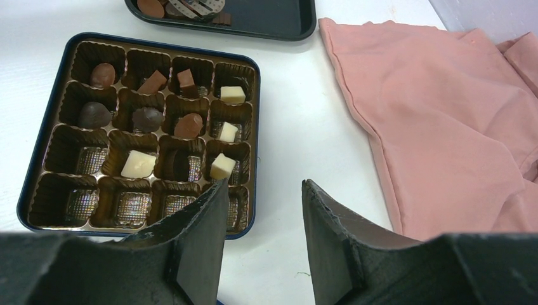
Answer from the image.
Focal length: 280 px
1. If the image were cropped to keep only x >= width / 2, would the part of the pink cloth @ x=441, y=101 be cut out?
no
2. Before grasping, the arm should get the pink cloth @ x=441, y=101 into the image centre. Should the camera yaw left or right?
right
